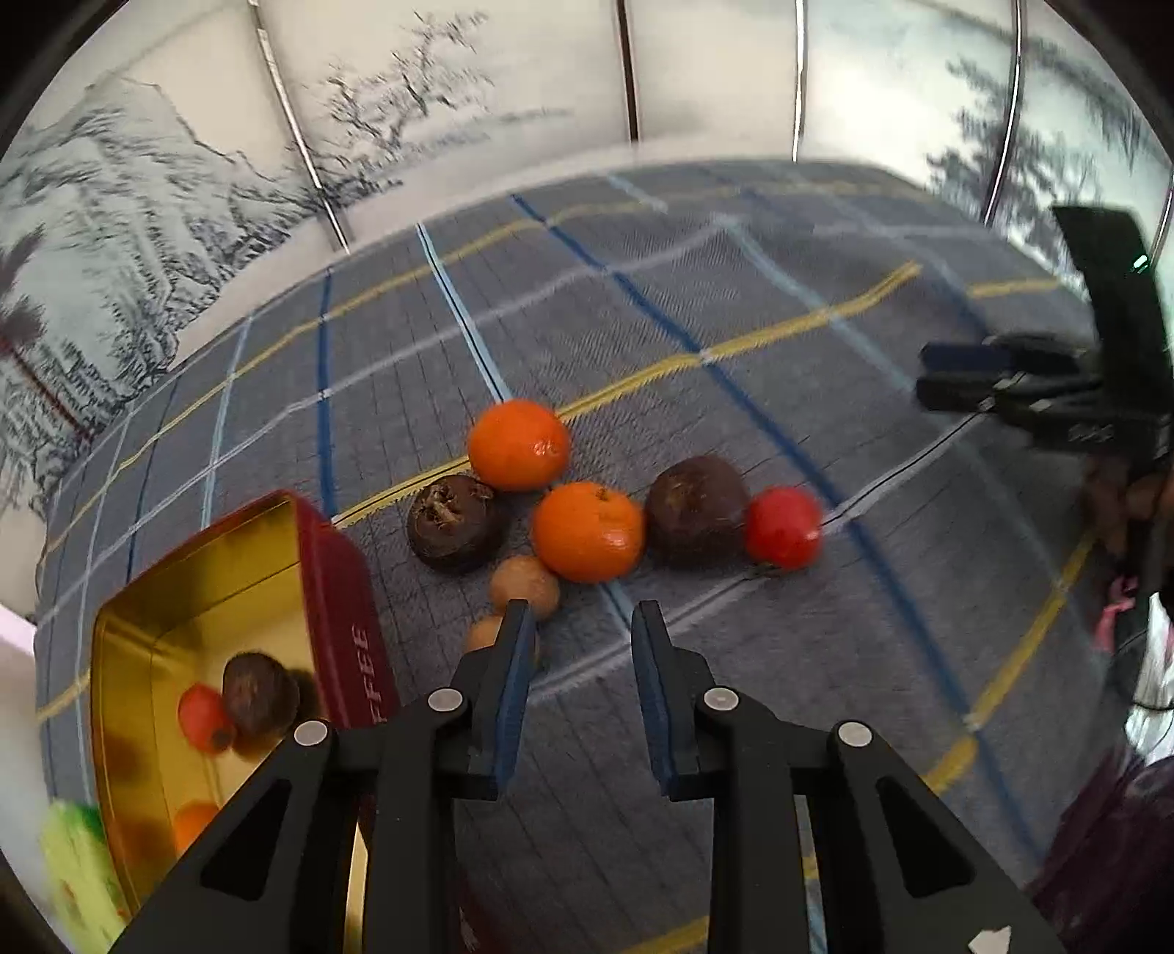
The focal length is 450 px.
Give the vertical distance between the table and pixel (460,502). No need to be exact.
2 cm
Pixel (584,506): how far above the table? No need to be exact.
3 cm
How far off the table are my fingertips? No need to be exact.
3 cm
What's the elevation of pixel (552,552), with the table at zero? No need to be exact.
3 cm
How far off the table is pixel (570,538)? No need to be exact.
3 cm
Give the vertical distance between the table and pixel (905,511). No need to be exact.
0 cm
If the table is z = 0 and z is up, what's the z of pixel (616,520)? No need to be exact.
3 cm
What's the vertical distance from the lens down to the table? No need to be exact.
16 cm
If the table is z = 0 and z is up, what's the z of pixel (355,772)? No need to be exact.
9 cm
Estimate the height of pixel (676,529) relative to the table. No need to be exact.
2 cm
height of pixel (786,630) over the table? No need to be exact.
0 cm
